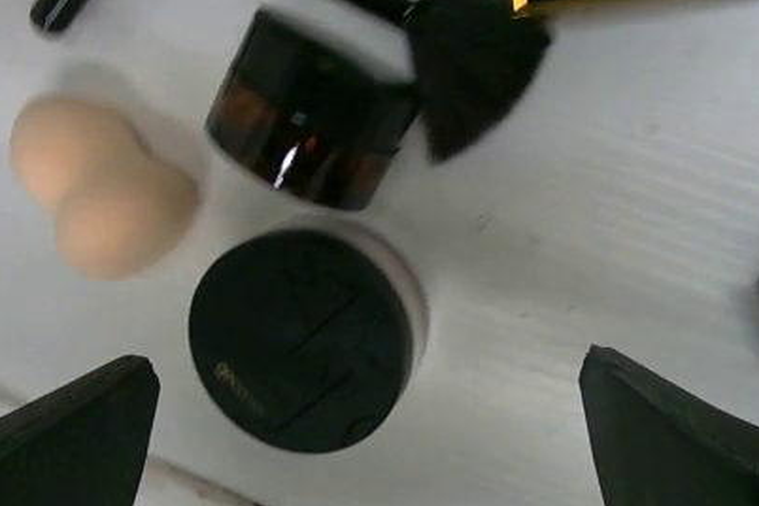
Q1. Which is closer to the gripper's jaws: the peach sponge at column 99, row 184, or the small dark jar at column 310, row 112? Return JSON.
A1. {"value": "small dark jar"}

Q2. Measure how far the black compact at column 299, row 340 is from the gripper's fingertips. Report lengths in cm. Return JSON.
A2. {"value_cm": 5.0}

